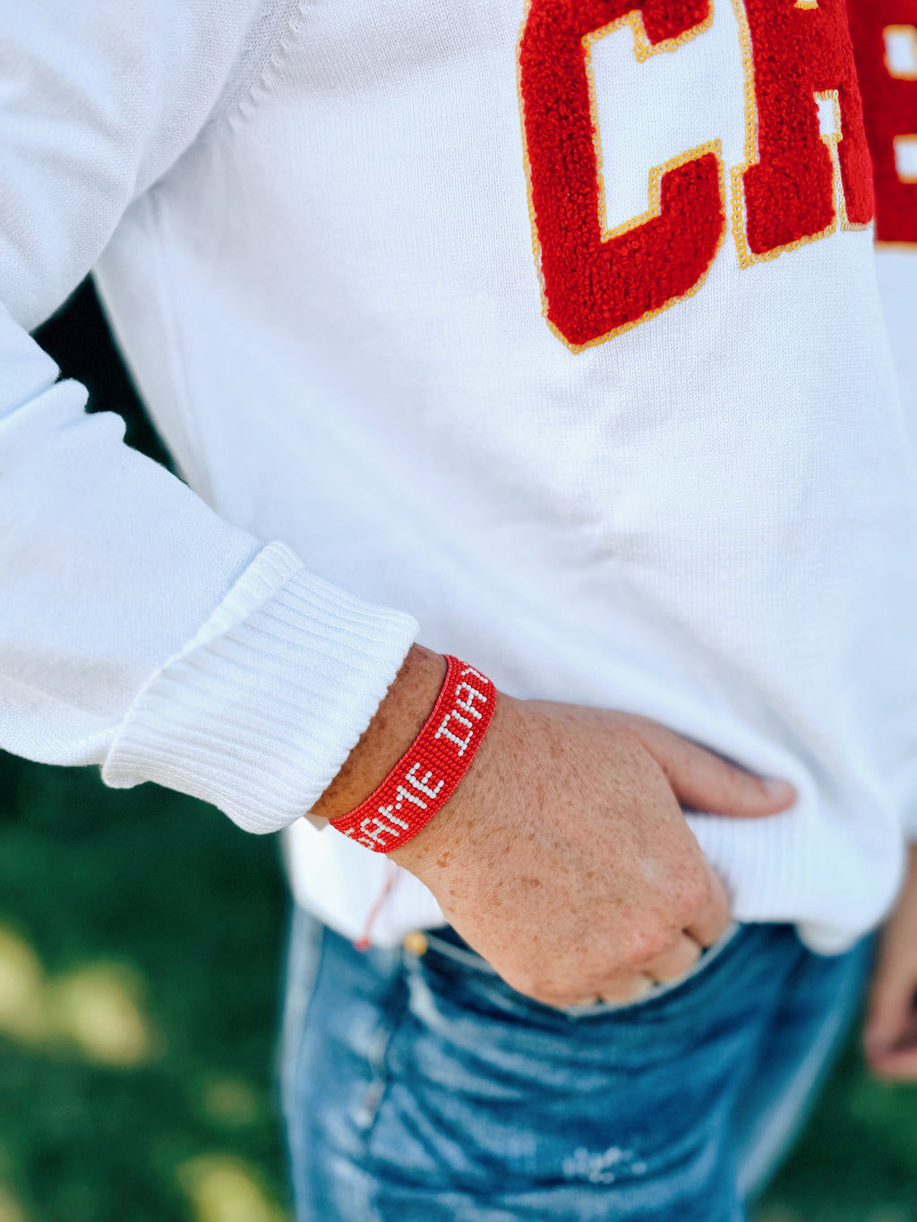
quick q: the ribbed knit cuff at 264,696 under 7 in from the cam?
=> nope
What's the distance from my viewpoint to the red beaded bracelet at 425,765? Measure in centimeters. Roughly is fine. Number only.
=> 46
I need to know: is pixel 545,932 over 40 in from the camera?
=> nope
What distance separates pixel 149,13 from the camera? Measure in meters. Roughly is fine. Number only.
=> 0.42
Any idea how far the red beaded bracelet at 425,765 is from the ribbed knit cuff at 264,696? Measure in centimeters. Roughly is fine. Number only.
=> 6
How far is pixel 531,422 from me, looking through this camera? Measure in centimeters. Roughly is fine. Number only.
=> 48
